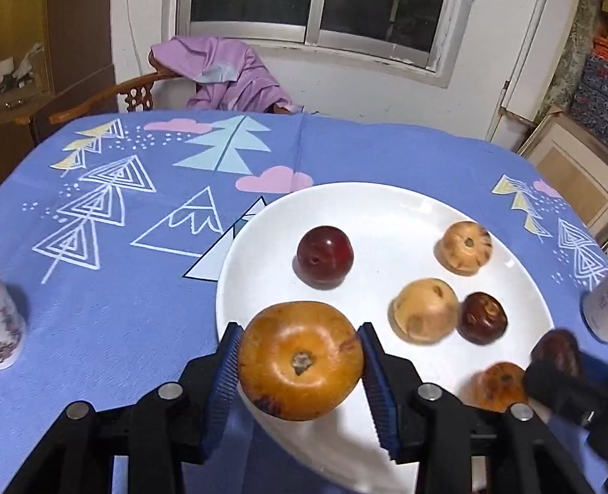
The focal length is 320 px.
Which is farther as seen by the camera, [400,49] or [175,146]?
[400,49]

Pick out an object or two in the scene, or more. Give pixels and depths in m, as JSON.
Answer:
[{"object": "white plate", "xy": [382, 201], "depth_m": 0.286}, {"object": "large orange-brown fruit", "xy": [300, 359], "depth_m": 0.096}]

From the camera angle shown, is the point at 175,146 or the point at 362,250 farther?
the point at 175,146

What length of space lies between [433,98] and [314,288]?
128.7 centimetres

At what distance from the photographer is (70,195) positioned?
0.905ft

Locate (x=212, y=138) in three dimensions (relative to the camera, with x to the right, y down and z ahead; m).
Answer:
(-0.113, -0.135, 0.371)

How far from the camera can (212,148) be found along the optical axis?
357 millimetres

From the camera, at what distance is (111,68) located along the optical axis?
975 mm

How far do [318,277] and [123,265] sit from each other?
15.5cm

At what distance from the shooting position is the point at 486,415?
0.220ft

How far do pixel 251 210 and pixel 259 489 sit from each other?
0.228m

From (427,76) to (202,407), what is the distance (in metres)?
1.408

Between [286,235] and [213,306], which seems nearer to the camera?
[213,306]

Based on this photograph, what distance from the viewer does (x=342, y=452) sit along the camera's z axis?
141mm

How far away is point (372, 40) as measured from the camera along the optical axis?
1118mm

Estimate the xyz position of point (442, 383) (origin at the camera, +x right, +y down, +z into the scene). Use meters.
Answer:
(0.093, 0.091, 0.186)

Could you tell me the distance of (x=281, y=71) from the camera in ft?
3.714

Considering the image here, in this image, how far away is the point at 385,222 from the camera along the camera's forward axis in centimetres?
28.3
